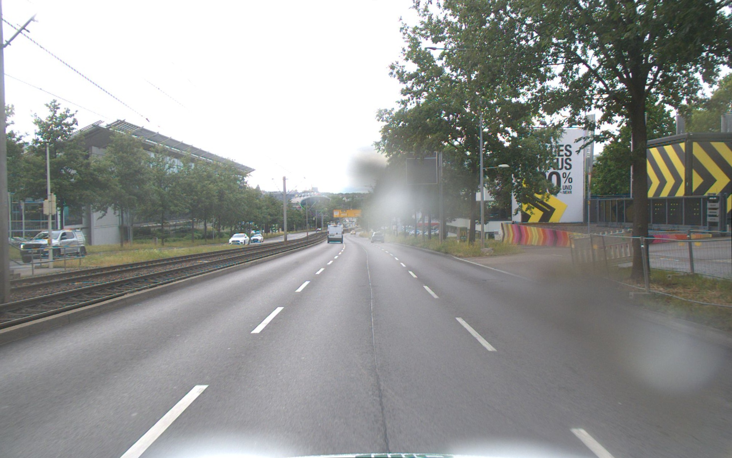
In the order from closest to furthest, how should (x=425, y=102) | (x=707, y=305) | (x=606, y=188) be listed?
1. (x=707, y=305)
2. (x=425, y=102)
3. (x=606, y=188)

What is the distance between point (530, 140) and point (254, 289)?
74.6ft

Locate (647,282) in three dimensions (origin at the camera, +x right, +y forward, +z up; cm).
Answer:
(641, 1429, -127)

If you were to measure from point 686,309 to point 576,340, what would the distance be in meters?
2.63

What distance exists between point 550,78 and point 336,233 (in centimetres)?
6407

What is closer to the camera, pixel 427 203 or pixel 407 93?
pixel 407 93

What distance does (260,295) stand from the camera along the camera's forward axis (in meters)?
14.0

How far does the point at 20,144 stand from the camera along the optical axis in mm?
40781

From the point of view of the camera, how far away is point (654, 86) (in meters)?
16.8

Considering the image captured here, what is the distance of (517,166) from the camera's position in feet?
119

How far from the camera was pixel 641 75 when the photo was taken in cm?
1492

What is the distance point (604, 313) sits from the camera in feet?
37.7

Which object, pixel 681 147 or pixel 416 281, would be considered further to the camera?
pixel 681 147

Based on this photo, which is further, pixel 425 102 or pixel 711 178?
pixel 711 178

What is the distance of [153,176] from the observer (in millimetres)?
74429

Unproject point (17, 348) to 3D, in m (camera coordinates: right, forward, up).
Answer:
(-4.44, 7.71, -1.47)

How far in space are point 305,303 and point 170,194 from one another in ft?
219

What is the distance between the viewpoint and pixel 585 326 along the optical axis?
992cm

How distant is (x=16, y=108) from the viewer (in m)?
40.1

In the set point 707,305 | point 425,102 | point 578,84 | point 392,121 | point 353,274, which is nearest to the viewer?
point 707,305

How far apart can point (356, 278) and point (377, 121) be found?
61.1ft

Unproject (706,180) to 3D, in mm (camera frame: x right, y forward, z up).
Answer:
(22533, 41512, 2876)

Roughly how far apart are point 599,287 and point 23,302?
13.2 meters
